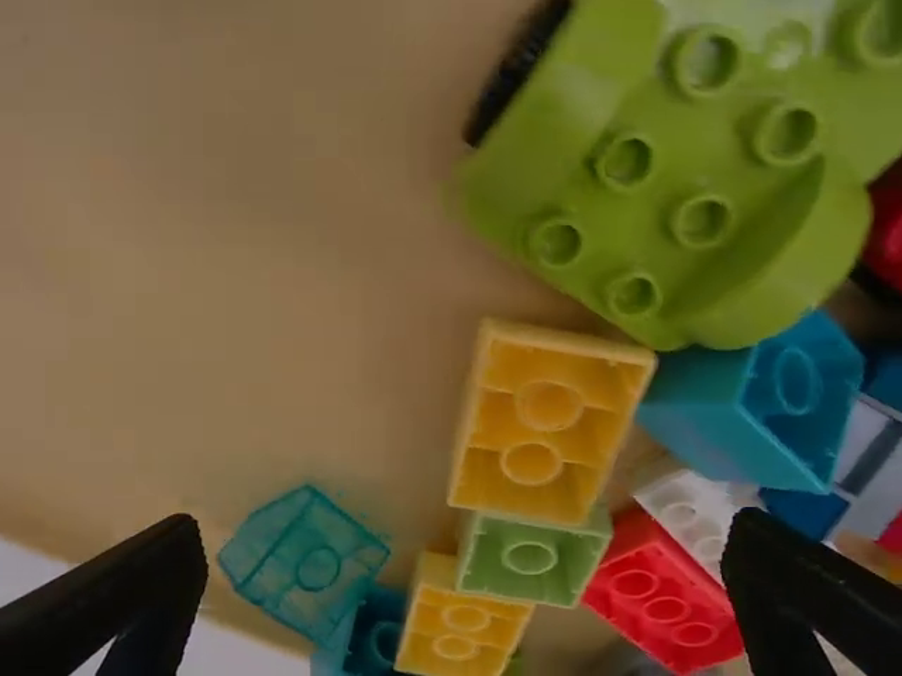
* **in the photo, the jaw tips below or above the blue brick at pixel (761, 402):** below
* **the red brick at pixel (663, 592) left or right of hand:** right
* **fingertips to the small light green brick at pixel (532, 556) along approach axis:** 3 centimetres
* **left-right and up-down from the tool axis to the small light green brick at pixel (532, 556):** right 2 centimetres / down 4 centimetres
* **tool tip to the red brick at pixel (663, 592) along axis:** 4 centimetres
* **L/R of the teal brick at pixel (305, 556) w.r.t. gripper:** left
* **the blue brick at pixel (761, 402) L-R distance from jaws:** right 6 centimetres
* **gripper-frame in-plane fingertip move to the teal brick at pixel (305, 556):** left 5 centimetres / down 5 centimetres
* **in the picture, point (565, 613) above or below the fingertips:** below
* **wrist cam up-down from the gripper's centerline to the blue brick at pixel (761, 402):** up 2 centimetres
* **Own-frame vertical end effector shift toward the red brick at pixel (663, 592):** down
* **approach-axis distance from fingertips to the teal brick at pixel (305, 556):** 5 centimetres
